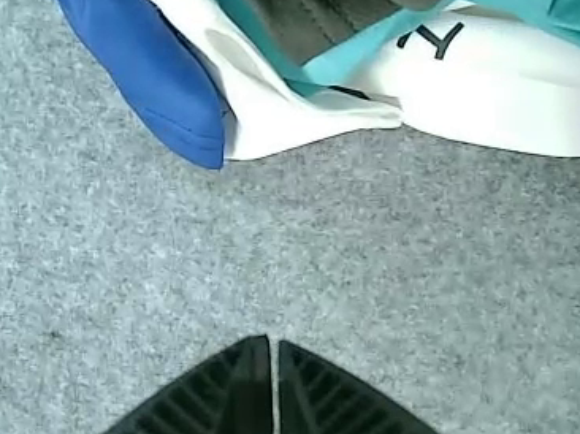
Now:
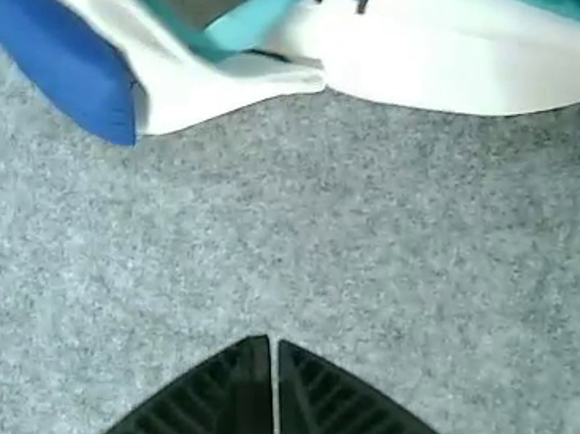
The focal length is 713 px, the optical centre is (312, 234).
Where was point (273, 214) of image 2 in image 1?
[345, 240]
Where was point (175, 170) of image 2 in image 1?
[255, 194]
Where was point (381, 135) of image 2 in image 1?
[451, 171]
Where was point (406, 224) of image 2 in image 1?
[471, 255]
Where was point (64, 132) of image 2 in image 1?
[156, 155]
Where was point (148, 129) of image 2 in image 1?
[234, 154]
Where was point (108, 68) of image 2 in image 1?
[206, 98]
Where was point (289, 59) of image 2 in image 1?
[369, 96]
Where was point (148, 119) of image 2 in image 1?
[235, 146]
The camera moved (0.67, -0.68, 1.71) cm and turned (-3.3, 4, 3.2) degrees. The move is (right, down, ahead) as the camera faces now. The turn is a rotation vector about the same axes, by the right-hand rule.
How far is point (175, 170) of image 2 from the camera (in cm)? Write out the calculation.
Same point in image 1: (255, 194)
Lens distortion: small
Without the rotation = (255, 194) rotated by (3.3, -4, -3.2) degrees = (201, 157)
Disparity in x = 201 - 175 = 26 px
Pixels from centre = 201 - 312 = -111 px
Depth = (focal length * move right - pixels from centre * move ahead) / disparity = (713 * 0.67 - (-111) * 1.71) / 26 = (477.71 - (-189.81)) / 26 = 667.52 / 26 = 25.7 cm
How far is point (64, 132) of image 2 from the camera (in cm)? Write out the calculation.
Same point in image 1: (156, 155)
Lens distortion: small
Without the rotation = (156, 155) rotated by (3.3, -4, -3.2) degrees = (96, 122)
Disparity in x = 96 - 64 = 32 px
Pixels from centre = 96 - 312 = -216 px
Depth = (focal length * move right - pixels from centre * move ahead) / disparity = (713 * 0.67 - (-216) * 1.71) / 32 = (477.71 - (-369.36)) / 32 = 847.07 / 32 = 26.5 cm
